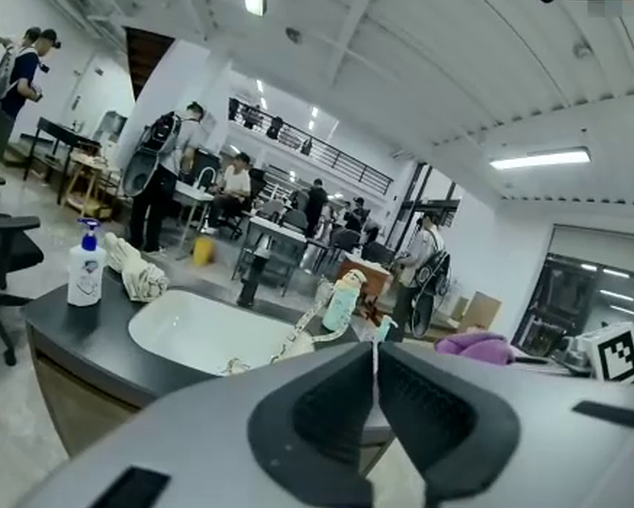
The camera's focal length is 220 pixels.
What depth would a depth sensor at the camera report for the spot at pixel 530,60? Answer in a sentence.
In camera coordinates, the spot at pixel 530,60 has a depth of 0.79 m.
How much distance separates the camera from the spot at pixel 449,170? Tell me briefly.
The spot at pixel 449,170 sits 3.05 m from the camera.
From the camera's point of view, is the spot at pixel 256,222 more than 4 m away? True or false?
False.
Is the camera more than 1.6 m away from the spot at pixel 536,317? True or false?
True.
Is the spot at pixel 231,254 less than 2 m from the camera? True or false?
False.
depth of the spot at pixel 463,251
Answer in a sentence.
Measured from the camera, the spot at pixel 463,251 is 3.90 m away.
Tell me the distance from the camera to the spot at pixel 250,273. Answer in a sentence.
The spot at pixel 250,273 is at a depth of 0.69 m.
